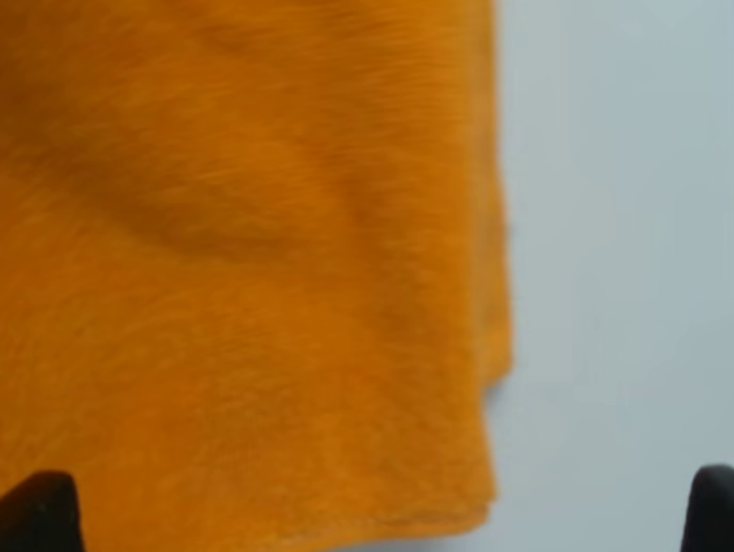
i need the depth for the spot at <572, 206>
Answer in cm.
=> 25.9 cm.
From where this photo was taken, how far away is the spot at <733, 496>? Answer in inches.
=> 4.1 in.
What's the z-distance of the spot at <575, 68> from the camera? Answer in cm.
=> 25.1 cm.
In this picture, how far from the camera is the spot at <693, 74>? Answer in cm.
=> 28.5 cm.
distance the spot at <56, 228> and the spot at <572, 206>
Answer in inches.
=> 6.3 in.
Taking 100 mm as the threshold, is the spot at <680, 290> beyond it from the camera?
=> Yes.
